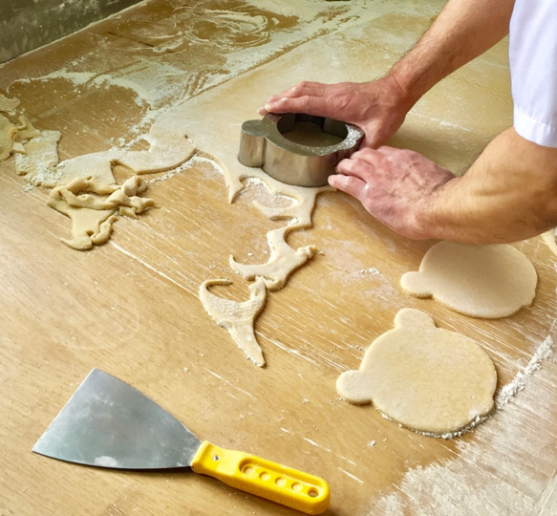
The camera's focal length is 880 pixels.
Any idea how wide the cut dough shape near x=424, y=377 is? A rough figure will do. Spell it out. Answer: five inches
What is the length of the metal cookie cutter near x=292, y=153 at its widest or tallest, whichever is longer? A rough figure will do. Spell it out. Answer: five inches
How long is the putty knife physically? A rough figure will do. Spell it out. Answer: eight inches
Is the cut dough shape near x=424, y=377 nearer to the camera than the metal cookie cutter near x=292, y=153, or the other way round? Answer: the cut dough shape
